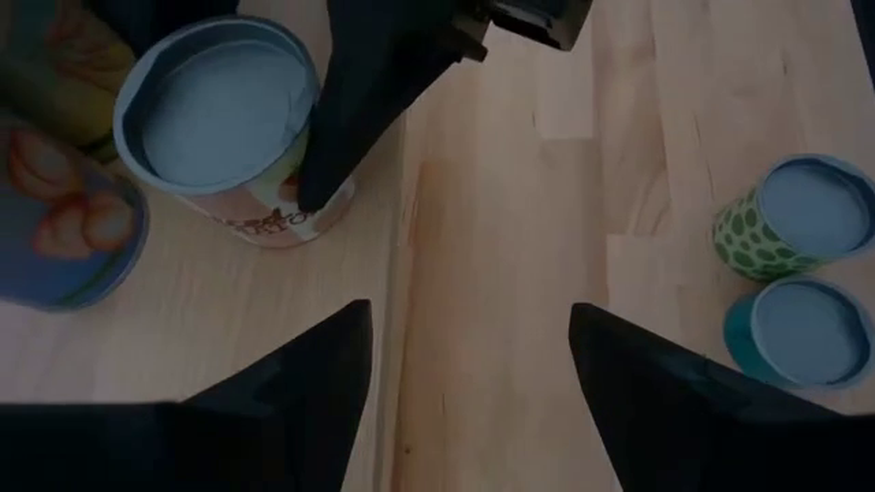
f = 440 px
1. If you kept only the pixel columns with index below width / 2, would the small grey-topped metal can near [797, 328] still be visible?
no
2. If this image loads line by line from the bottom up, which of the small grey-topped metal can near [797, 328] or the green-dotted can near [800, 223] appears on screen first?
the small grey-topped metal can
